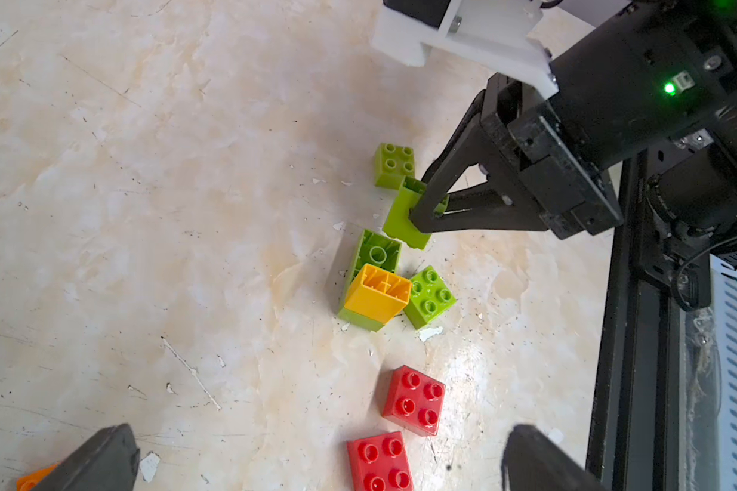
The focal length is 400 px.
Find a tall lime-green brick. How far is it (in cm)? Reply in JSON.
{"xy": [433, 299], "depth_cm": 29.6}
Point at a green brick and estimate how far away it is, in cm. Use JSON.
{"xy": [401, 229], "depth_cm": 27.2}
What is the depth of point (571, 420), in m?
0.296
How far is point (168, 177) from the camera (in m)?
0.318
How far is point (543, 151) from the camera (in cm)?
17.1
